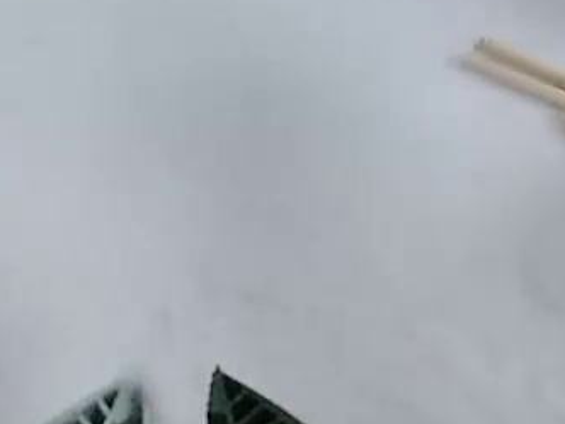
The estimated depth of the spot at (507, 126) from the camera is 32.0 centimetres.
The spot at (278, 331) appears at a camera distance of 28.2 centimetres.
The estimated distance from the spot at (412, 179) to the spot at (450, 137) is 2.4 centimetres.
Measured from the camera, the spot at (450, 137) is 31.8 centimetres away.
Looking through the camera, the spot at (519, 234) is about 29.8 centimetres away.
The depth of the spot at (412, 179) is 31.0 centimetres.
